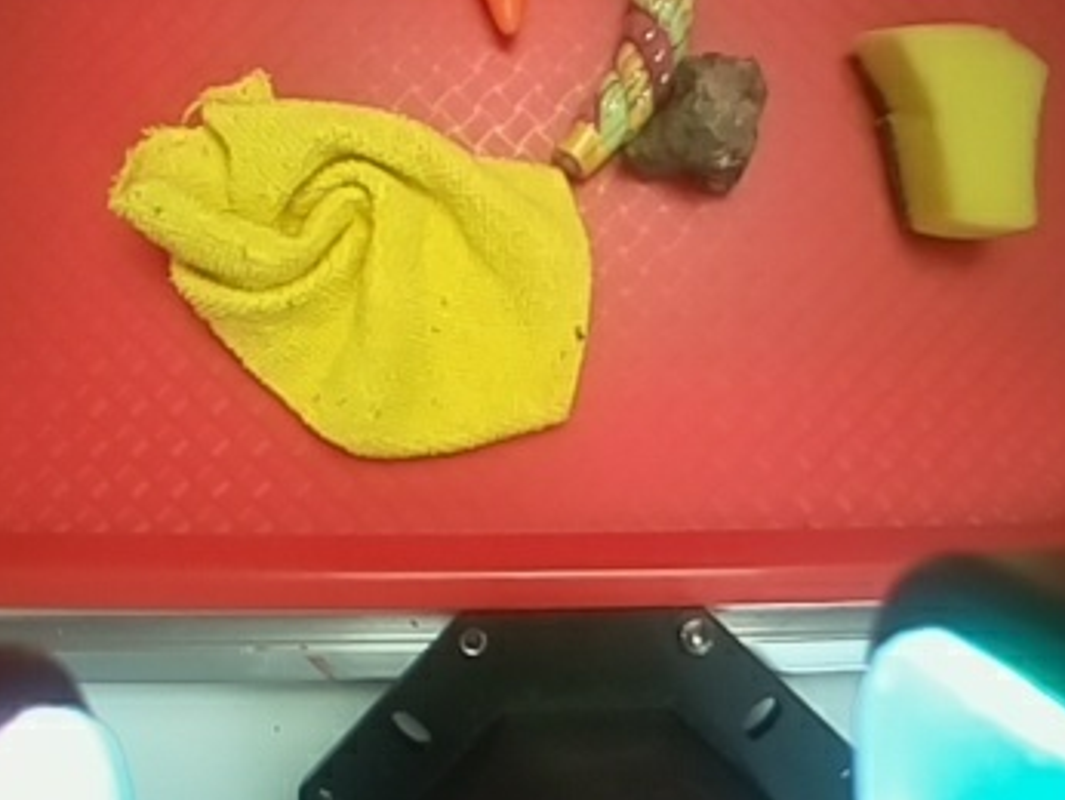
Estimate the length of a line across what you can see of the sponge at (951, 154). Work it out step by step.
Actual size ≈ 5.6 cm
Endpoints: (951, 26), (951, 238)
Size in pixels = 238 - 26 = 212 px
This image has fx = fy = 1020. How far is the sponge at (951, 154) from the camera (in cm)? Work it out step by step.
Depth = focal length × actual size / size in pixels = 1020 × 5.6 / 212 = 26.9 cm
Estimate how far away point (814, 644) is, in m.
0.28
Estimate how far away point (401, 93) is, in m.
0.28
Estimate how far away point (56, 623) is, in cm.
27.3
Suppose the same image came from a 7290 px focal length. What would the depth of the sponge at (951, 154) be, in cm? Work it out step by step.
Depth = focal length × actual size / size in pixels = 7290 × 5.6 / 212 = 192.6 cm
